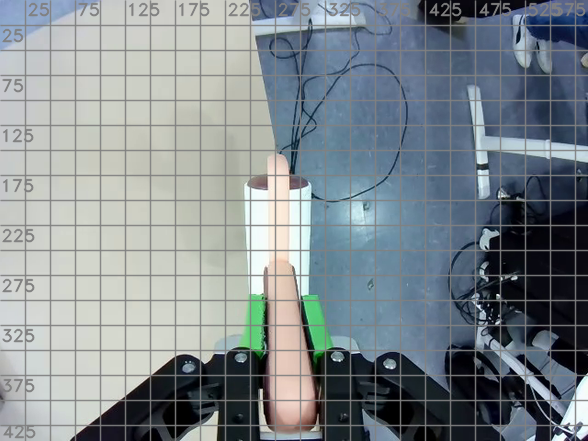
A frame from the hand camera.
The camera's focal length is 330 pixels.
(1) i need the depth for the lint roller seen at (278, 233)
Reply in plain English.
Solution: It's about 18.0 cm away.
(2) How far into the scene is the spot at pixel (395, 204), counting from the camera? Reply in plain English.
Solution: Around 130.0 cm.
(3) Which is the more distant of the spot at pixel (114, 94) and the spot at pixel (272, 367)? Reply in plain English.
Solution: The spot at pixel (114, 94) is the farther one.
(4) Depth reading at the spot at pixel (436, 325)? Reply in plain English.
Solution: It's 147.9 cm away.
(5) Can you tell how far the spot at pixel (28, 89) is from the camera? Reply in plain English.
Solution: Depth: 25.4 cm.
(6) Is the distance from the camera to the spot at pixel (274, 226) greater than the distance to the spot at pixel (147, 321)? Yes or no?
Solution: no
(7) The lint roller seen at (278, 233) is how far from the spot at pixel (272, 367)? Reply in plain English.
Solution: I'd say 8.5 cm.
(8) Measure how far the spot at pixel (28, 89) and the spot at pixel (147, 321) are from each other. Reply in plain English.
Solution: Around 29.2 cm, point to point.
